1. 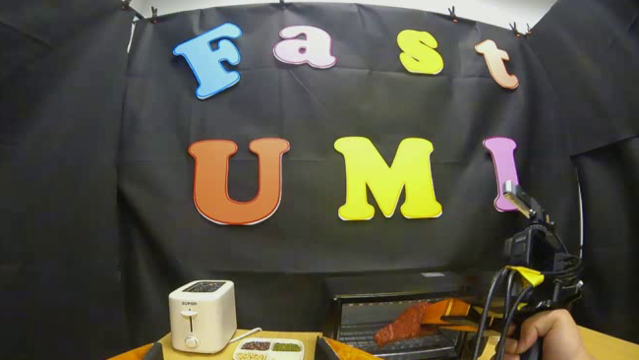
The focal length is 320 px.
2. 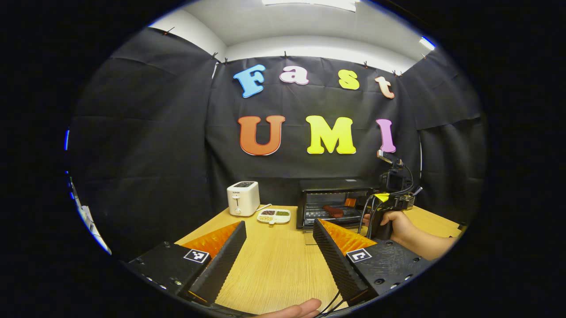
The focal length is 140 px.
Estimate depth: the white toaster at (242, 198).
60.6 cm
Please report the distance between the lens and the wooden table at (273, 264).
28.9 cm
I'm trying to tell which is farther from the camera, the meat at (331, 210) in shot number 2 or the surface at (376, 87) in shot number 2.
the surface at (376, 87) in shot number 2
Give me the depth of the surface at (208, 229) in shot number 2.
43.7 cm
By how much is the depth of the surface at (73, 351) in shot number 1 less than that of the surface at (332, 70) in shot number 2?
38.1 cm
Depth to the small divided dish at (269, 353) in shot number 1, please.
55.7 cm
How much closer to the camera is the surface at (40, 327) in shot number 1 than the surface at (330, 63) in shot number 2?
44.2 cm
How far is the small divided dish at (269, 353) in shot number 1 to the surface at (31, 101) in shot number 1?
90.5 cm
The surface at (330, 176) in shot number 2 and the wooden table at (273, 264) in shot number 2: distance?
70.5 cm
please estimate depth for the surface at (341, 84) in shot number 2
89.5 cm
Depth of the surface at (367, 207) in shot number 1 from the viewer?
94.8 cm
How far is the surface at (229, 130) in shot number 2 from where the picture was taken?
88.0 cm
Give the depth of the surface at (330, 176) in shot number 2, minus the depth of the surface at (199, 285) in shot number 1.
20.3 cm
